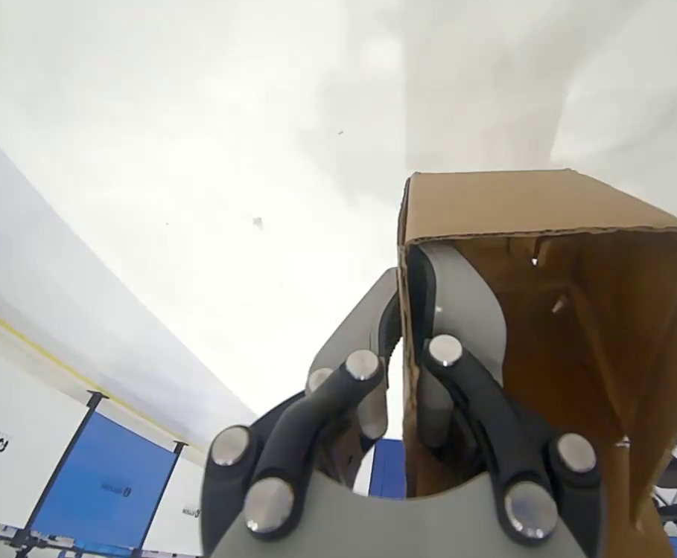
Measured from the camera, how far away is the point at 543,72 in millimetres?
154

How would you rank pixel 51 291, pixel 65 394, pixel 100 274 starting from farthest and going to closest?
pixel 65 394, pixel 51 291, pixel 100 274

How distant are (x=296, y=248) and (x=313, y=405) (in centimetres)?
22.9

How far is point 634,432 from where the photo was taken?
0.399 ft

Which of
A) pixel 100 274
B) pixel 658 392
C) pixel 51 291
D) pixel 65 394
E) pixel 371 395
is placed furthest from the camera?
pixel 65 394

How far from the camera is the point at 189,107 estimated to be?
0.220 meters

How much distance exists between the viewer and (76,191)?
12.13 inches

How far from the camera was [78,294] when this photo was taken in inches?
81.49

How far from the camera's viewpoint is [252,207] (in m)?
0.275

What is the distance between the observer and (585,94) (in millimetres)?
156

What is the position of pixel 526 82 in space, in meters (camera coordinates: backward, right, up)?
(-0.160, 0.095, 0.100)

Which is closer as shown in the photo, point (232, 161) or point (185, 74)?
point (185, 74)

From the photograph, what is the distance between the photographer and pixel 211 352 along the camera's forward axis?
20.24 inches

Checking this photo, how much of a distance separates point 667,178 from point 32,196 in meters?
1.957

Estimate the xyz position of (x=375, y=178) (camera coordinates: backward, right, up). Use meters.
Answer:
(-0.228, 0.026, 0.067)

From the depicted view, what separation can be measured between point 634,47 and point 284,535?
0.221 metres

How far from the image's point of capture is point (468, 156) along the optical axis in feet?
0.654

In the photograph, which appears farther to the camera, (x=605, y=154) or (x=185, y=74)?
(x=185, y=74)

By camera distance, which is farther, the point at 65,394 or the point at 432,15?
the point at 65,394

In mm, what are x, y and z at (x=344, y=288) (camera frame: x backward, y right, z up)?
(-329, 9, -6)

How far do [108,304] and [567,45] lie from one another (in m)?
2.363

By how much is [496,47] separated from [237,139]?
0.160 metres

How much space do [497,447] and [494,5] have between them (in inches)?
6.93
